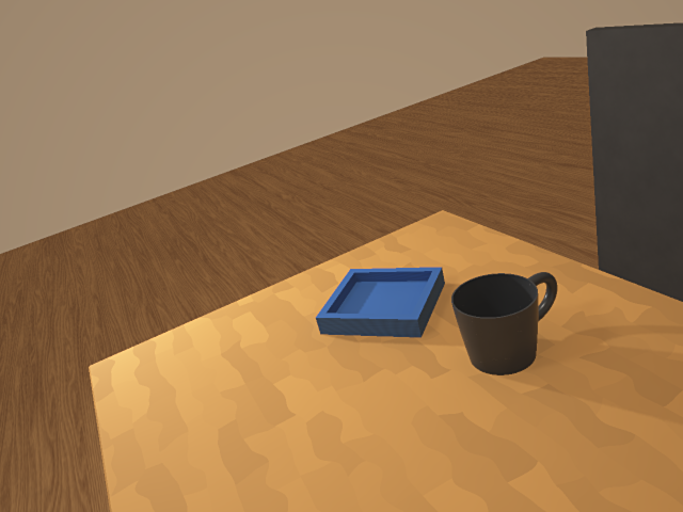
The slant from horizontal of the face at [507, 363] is 82°.
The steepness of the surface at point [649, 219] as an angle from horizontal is 90°.
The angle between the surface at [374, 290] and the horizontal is 0°.
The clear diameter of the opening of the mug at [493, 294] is 70 mm.
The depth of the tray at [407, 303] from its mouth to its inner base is 13 mm.
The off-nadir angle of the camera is 65°.
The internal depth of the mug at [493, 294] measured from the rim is 57 mm.
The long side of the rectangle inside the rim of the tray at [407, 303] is 96 mm.
